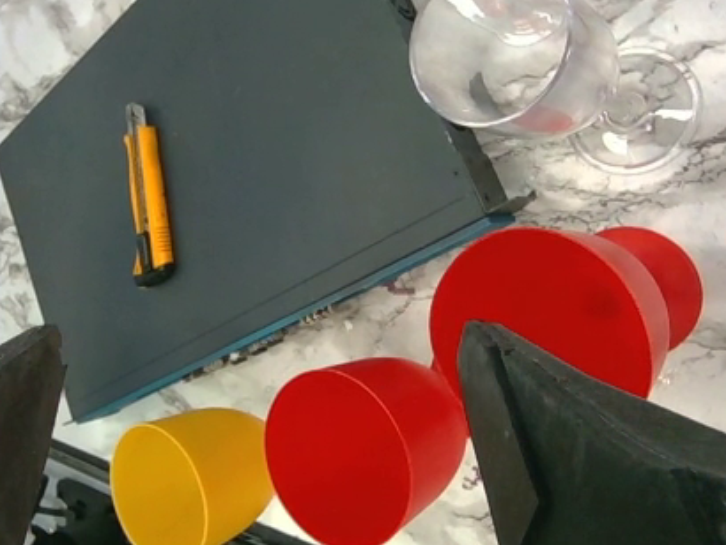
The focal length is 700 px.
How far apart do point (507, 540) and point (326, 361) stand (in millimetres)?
399

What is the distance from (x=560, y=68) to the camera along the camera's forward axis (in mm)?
212

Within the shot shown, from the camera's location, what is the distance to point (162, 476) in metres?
0.420

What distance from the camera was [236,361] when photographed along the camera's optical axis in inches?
21.77

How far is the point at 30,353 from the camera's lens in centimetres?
12.6

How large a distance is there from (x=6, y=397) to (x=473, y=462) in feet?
1.278

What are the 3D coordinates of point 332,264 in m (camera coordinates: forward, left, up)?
(0.460, 0.021, 0.006)

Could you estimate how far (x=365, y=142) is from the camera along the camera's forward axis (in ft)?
1.434

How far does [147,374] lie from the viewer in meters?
0.566

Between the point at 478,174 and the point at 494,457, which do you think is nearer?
the point at 494,457

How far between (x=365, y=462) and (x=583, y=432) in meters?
0.248

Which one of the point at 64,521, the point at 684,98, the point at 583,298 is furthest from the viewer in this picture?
the point at 64,521

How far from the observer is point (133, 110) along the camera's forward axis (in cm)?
53.0

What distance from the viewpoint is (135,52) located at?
542mm

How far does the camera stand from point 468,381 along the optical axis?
151 millimetres

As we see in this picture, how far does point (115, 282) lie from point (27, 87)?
0.914 ft

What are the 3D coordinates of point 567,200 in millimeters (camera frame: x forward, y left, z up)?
(420, -119, 42)

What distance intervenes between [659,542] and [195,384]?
55.5 centimetres

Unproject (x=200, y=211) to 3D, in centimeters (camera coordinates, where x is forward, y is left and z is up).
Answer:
(51.8, 12.3, 4.7)

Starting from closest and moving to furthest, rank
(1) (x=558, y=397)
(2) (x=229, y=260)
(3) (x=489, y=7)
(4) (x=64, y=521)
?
(1) (x=558, y=397) → (3) (x=489, y=7) → (2) (x=229, y=260) → (4) (x=64, y=521)

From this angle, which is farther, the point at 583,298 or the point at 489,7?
the point at 583,298

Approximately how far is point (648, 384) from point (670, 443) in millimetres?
177

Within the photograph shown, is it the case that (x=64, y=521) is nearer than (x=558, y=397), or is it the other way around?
(x=558, y=397)
